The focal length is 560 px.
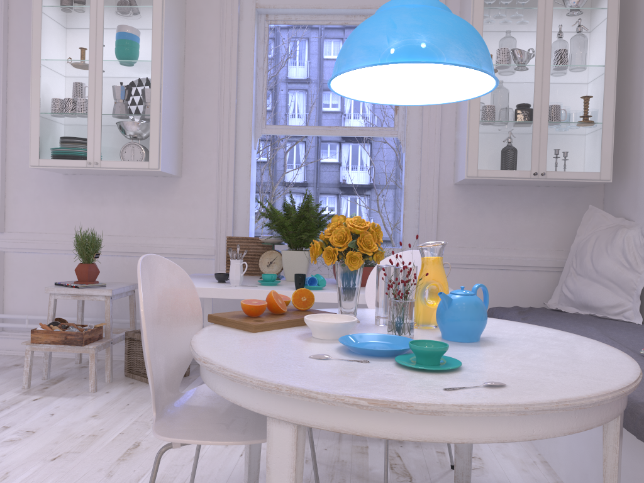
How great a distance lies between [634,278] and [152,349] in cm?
258

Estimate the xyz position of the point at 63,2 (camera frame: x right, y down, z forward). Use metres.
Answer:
(-1.55, -1.44, 3.35)

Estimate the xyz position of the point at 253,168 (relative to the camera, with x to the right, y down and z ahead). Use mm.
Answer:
(-468, -498, 3824)

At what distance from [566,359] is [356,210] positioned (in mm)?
5690

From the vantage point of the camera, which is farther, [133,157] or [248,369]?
[133,157]

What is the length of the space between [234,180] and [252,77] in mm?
697

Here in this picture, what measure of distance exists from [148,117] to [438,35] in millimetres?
2190

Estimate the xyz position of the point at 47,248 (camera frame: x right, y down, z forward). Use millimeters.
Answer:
(-1861, 49, 3781)

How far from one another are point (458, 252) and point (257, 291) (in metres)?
1.52

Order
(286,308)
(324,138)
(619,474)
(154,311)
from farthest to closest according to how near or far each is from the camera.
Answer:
(324,138) > (286,308) > (154,311) > (619,474)

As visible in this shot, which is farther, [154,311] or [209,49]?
[209,49]

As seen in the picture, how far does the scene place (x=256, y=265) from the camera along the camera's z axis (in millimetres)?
3388

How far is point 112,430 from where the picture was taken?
2470mm

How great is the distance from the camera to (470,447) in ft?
6.41

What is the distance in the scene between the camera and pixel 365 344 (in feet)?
4.62

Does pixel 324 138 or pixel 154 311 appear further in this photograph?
pixel 324 138

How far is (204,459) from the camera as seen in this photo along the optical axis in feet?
7.21

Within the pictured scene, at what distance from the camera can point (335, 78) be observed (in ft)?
6.42

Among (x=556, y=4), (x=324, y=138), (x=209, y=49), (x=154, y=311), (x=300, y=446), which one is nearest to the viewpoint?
(x=300, y=446)

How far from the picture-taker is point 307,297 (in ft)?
6.00

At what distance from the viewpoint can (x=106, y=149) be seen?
335 cm

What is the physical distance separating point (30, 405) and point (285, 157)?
10.8 feet

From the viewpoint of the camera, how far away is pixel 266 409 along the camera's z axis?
110cm
